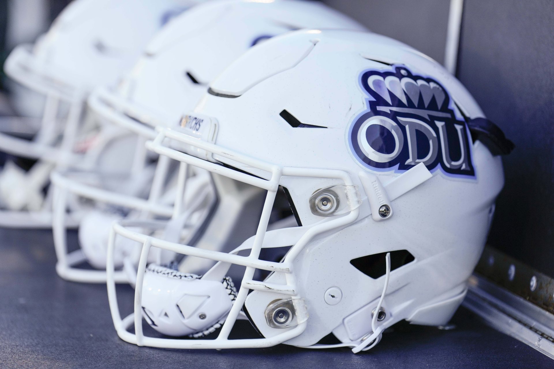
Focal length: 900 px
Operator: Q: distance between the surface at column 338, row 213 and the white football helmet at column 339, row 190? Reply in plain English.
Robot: The real-world distance between the surface at column 338, row 213 and the white football helmet at column 339, row 190 is approximately 1.8 cm.
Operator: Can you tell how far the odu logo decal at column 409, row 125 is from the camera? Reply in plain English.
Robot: The camera sees the odu logo decal at column 409, row 125 at a depth of 70.4 cm.
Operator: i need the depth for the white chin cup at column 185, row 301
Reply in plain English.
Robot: From where the picture was taken, the white chin cup at column 185, row 301 is about 70.5 cm away.
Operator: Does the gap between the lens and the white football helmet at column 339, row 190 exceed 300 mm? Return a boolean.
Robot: true
